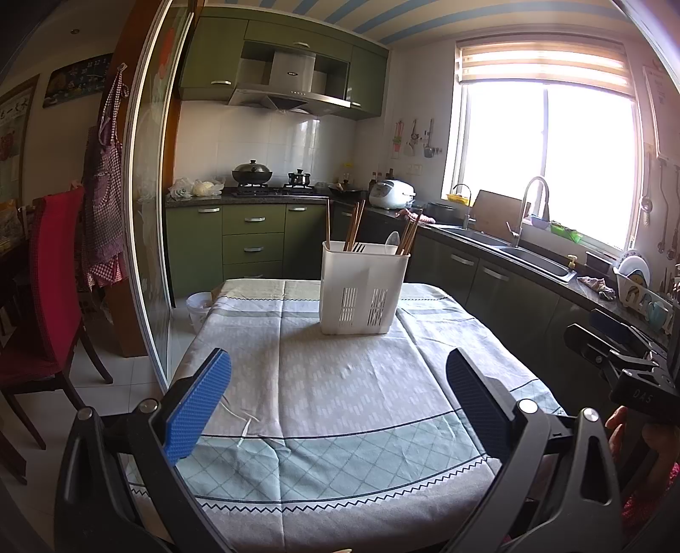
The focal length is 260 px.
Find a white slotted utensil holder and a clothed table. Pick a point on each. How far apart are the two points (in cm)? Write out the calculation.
White slotted utensil holder: pixel (364, 289), depth ≈ 43.6 cm
Clothed table: pixel (340, 383), depth ≈ 35.5 cm
Gap across the image ≈ 13.7 cm
Depth gap = 43.6 - 35.5 = 8.1 cm
Straight-line distance = sqrt(gap across the image^2 + depth gap^2) = sqrt(13.7^2 + 8.1^2) = 15.9 cm
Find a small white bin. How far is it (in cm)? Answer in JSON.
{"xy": [199, 308], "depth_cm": 141.6}
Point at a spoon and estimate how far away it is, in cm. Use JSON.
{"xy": [391, 241], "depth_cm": 47.6}
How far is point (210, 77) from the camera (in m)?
1.274
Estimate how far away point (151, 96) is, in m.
0.694
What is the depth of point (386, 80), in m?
1.877
